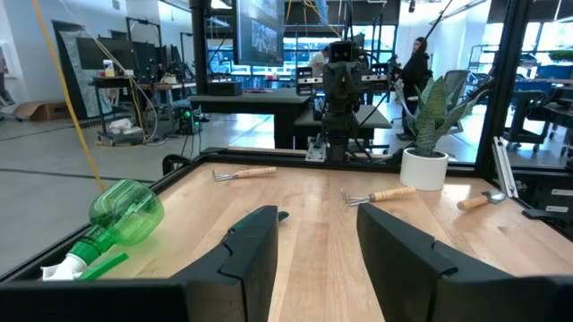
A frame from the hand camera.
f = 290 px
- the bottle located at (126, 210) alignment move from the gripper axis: 23.5 centimetres to the left; 14.1 centimetres down
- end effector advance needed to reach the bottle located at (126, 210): 25.5 centimetres
